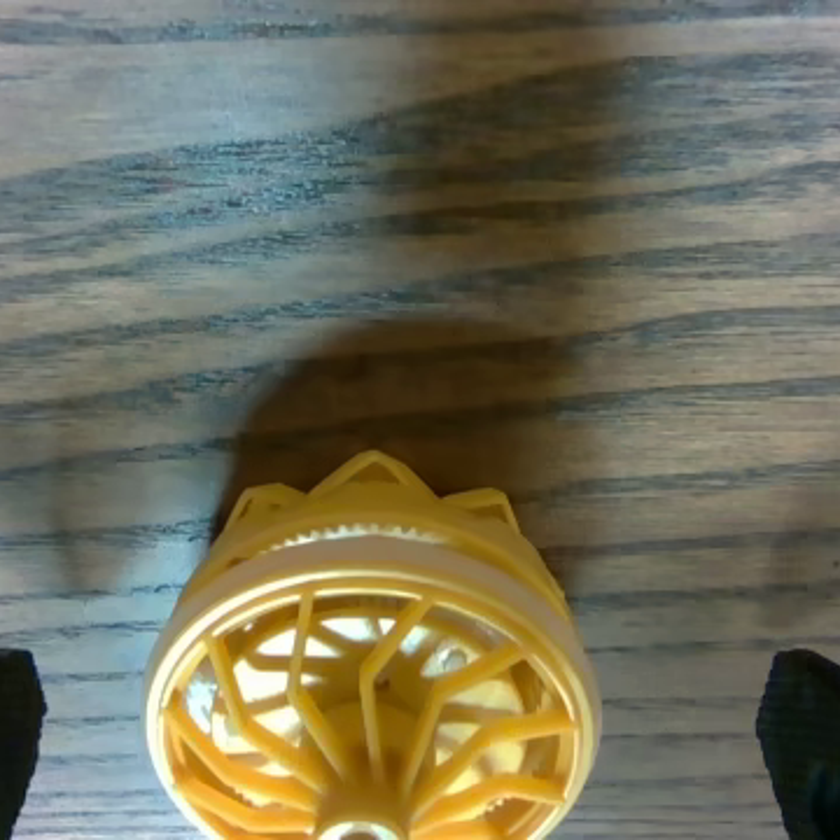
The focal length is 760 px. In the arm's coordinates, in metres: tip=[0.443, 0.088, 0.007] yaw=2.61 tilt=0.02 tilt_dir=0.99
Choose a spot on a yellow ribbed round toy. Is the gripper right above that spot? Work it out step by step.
Yellow ribbed round toy: pixel (374, 710)
Going straight down, the gripper lands at: (389, 622)
Error right in the picture ≈ -0.001 m
Error up in the picture ≈ 0.014 m, ignoring height (the point only appears below the landing spot because of the viewpoint)
Picture right, in the arm's axes = (cos(yaw), sin(yaw)) = (cos(2.61), sin(2.61)) = (-0.862, 0.507)
Picture up, in the arm's axes = (-sin(yaw), cos(yaw)) = (-0.507, -0.862)
Move = error right × picture right + error up × picture up = -0.001 × (-0.862, 0.507) + 0.014 × (-0.507, -0.862) = (-0.006, -0.013) m
New position = tip + move = (0.443, 0.088) + (-0.006, -0.013) = (0.437, 0.075) m
Length of the move = √((-0.006)² + (-0.013)²) = 0.014 m
Lined up (within 0.02 m)? 0.014 < 0.02, so yes
